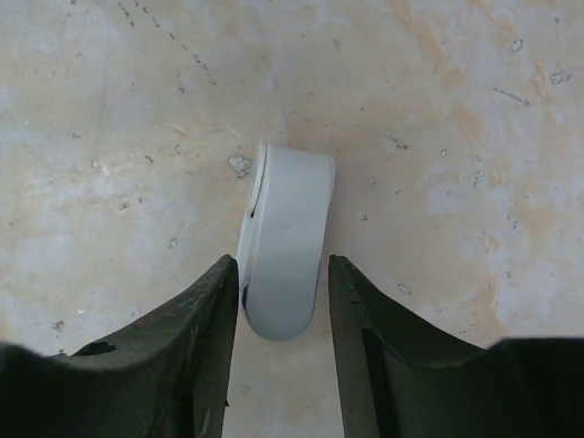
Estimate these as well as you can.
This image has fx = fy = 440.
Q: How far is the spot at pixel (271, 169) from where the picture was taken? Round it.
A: 0.14 m.
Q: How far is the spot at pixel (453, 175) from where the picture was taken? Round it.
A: 0.18 m.
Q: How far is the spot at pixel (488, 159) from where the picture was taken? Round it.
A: 0.19 m.
